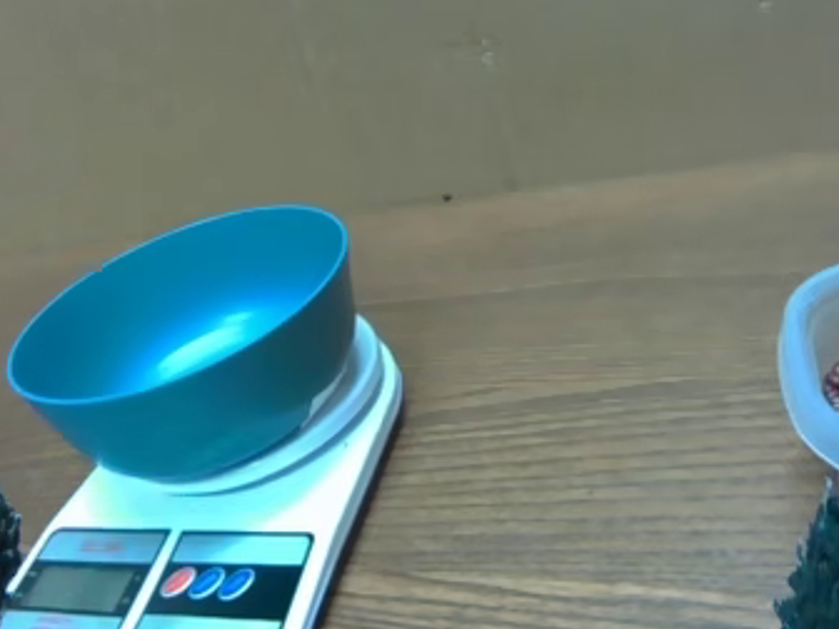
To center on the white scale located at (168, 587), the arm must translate left.
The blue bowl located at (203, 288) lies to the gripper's left.
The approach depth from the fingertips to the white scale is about 17.1 cm.
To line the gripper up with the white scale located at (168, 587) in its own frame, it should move 10.3 cm left and 19.9 cm down.
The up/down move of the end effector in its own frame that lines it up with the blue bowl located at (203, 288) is 14.8 cm down.
